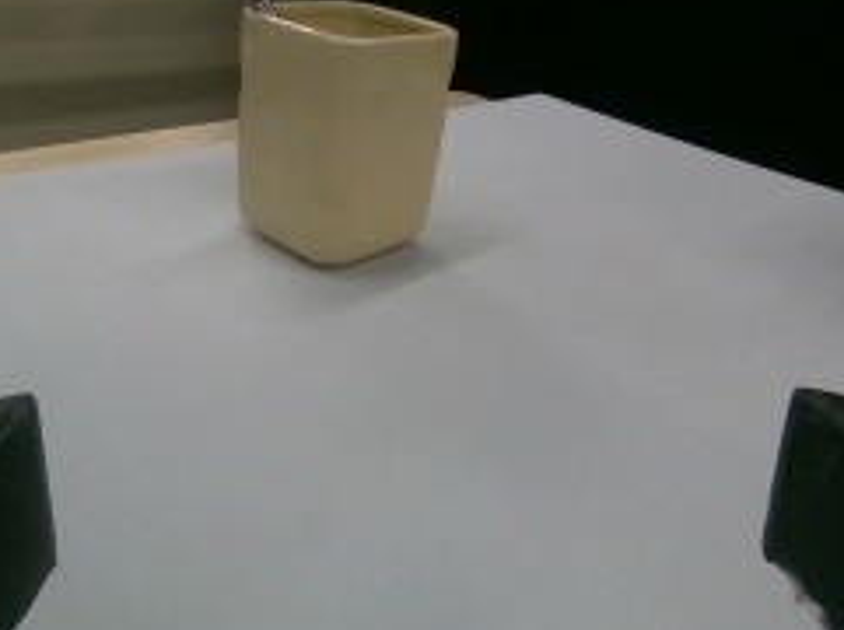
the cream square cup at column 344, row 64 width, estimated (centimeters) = 10
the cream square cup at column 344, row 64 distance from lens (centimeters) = 32
